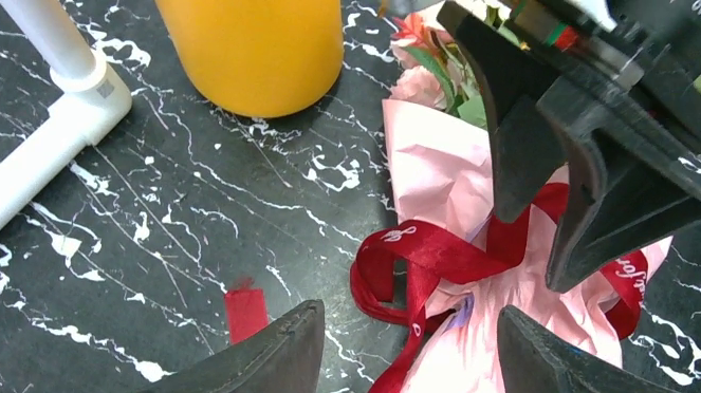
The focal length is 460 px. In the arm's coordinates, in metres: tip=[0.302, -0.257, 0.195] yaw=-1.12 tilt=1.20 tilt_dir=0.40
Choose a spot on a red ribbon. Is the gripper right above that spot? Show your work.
Red ribbon: pixel (441, 256)
Spot straight below the gripper: (372, 363)
Error right in the image ≈ 0.030 m
Error up in the image ≈ 0.051 m
Image right, in the arm's axes = (cos(yaw), sin(yaw)) = (cos(-1.12), sin(-1.12)) = (0.436, -0.900)
Image up, in the arm's axes = (-sin(yaw), cos(yaw)) = (0.900, 0.436)
Move = error right × image right + error up × image up = 0.030 × (0.436, -0.900) + 0.051 × (0.900, 0.436) = (0.059, -0.005) m
New position = tip + move = (0.302, -0.257) + (0.059, -0.005) = (0.361, -0.262) m
Distance to move = √(0.059² + (-0.005)²) = 0.059 m
Lined up (within 0.02 m)? 0.059 ≥ 0.02, so no
